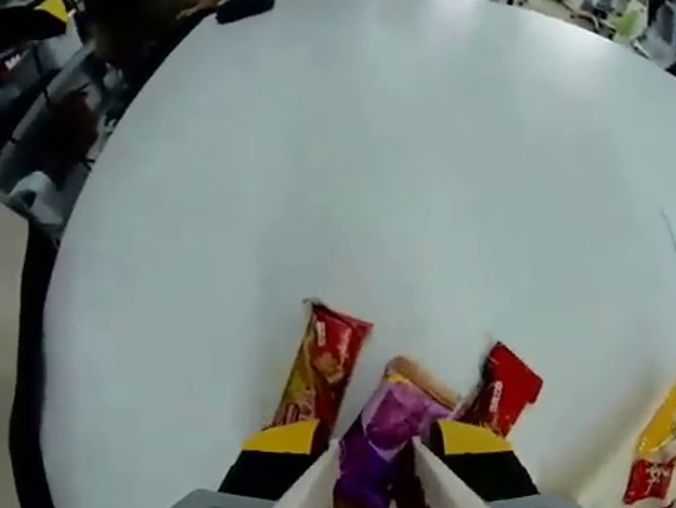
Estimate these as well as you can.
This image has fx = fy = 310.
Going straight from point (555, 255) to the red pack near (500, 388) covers 9 centimetres.
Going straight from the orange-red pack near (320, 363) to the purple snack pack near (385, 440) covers 5 centimetres.
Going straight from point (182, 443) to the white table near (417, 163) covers 23 centimetres.
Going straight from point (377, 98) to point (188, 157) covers 16 centimetres.
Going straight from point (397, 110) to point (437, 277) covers 14 centimetres.
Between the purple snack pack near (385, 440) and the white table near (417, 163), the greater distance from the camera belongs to the white table.
